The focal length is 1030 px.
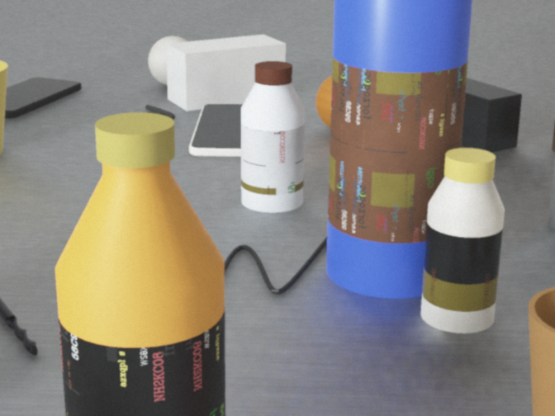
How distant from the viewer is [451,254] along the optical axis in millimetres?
634

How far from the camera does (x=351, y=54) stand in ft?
2.142

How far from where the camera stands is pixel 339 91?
67.1 cm

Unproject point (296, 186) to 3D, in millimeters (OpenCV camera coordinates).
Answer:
(15, -18, 843)

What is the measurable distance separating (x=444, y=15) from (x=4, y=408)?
0.346 m

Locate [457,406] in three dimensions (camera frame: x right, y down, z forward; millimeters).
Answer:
(99, 109, 571)

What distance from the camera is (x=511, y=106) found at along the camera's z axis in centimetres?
99.0

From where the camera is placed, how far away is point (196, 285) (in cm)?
39.4

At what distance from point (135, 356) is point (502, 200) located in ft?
1.780

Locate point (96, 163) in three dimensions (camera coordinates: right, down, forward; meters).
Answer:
(-0.167, -0.041, 0.952)

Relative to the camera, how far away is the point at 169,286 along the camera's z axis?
38.7cm

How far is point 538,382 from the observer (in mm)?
517

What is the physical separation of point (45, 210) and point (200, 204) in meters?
0.126

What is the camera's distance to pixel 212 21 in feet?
5.243

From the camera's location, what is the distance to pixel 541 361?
0.509 meters

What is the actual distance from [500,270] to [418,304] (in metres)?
0.086
